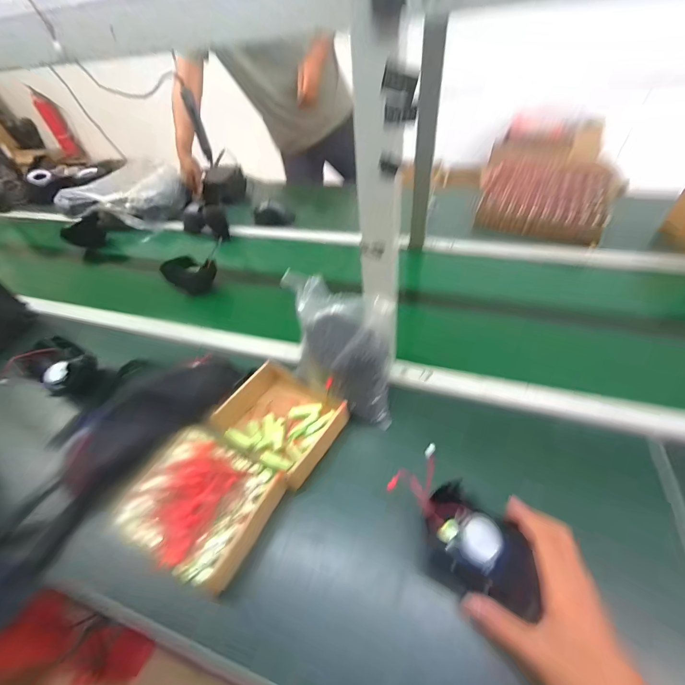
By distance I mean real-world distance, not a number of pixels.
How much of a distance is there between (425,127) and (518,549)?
721 millimetres

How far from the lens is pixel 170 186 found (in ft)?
3.599

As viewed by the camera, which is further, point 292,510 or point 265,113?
point 265,113

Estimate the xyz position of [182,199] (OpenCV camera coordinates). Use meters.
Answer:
(-0.587, -0.524, 1.148)

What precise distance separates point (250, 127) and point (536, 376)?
1.439 meters

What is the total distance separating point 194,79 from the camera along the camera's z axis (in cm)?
111.1

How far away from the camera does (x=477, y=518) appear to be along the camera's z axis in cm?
34.7

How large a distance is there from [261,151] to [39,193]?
1009 mm

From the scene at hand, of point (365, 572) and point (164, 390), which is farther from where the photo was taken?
point (164, 390)

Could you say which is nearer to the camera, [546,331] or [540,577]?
[540,577]

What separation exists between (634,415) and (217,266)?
0.899 m

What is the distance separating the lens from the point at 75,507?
1.485ft

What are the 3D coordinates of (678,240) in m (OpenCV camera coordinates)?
(0.838, -0.254, 0.782)

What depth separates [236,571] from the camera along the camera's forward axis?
1.236 feet

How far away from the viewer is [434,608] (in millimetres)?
341

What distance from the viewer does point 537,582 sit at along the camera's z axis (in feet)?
0.964

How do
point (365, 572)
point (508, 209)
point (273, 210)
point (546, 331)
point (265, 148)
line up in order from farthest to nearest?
1. point (265, 148)
2. point (273, 210)
3. point (508, 209)
4. point (546, 331)
5. point (365, 572)

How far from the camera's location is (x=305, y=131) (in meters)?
1.323

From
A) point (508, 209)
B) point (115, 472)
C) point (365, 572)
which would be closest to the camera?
point (365, 572)

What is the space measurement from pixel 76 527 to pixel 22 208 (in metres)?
1.716

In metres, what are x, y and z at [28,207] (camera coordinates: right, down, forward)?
(-1.436, -0.618, 1.435)

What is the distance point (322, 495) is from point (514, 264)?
2.368 ft

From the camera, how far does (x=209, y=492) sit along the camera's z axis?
0.380 meters
